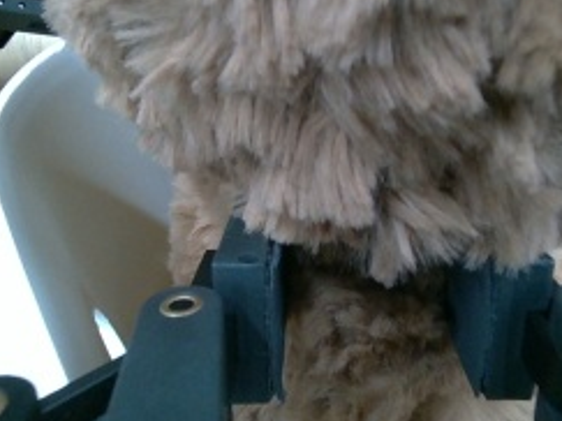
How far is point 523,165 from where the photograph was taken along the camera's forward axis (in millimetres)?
59

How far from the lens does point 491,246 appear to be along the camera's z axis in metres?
0.067

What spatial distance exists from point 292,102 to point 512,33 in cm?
2.6

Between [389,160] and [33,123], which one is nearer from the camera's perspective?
[389,160]

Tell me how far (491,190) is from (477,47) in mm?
20

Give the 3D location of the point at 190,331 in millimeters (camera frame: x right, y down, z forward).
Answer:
(-11, 15, 66)

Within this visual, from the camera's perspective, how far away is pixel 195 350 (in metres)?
0.062

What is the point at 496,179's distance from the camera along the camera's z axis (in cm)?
6.2

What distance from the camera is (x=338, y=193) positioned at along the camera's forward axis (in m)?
0.065

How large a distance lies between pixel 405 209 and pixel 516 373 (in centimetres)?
3.1

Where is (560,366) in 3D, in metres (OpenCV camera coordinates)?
(0.036, 0.020, 0.063)

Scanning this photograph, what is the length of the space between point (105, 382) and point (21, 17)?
263 mm

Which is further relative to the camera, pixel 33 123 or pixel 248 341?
pixel 33 123

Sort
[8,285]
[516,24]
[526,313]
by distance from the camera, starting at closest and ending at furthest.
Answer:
[516,24]
[526,313]
[8,285]

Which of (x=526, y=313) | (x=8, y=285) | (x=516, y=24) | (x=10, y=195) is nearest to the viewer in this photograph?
(x=516, y=24)

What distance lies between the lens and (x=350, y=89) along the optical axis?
0.190 ft

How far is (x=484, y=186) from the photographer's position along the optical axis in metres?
0.063

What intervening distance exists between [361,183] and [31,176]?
9.6 cm

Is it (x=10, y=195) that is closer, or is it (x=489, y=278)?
(x=489, y=278)

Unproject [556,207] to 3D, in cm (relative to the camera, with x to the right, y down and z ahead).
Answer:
(3.6, 0.0, 6.3)

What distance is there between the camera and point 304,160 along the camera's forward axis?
0.212ft

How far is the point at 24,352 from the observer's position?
24.0 cm
